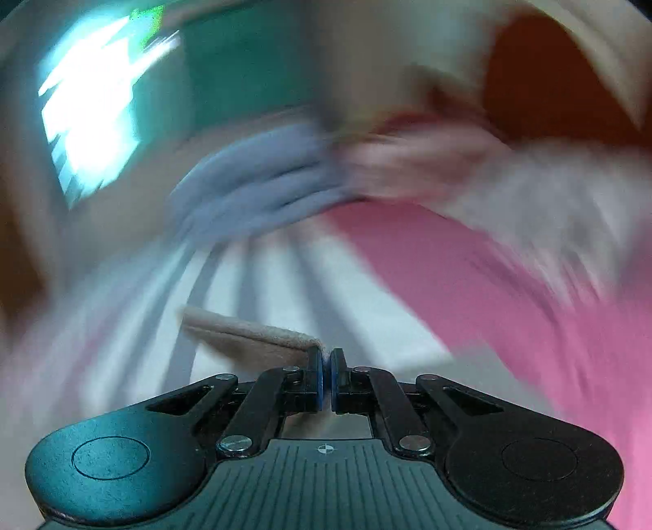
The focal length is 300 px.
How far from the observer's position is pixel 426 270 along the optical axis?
1.269 ft

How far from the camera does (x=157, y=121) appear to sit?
4.547 ft

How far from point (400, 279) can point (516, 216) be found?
247mm

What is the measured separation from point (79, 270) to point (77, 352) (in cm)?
138.3

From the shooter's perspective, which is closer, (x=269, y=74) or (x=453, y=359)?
(x=453, y=359)

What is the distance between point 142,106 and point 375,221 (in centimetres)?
167.1

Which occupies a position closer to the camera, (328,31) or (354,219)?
(354,219)

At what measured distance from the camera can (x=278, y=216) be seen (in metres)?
0.804

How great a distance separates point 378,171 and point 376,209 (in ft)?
0.584

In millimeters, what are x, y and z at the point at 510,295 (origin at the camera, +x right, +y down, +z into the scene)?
(203, 15, 297)

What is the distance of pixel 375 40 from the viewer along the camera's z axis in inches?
49.56

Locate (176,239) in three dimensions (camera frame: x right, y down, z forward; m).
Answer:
(-0.445, -0.124, 0.799)

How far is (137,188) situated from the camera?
4.666 feet

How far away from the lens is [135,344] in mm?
383

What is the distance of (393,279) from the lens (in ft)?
1.263

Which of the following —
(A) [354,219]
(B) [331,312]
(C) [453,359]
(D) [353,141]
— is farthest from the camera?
(D) [353,141]

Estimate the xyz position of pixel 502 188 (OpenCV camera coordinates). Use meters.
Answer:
(0.316, -0.172, 0.472)

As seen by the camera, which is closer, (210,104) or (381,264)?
(381,264)

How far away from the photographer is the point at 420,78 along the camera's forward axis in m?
0.970

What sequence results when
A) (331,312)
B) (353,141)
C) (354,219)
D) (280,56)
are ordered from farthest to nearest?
(280,56)
(353,141)
(354,219)
(331,312)

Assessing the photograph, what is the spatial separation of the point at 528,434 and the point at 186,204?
0.893 meters

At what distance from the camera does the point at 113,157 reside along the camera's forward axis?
1.367 metres

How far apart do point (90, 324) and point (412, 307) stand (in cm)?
63.6
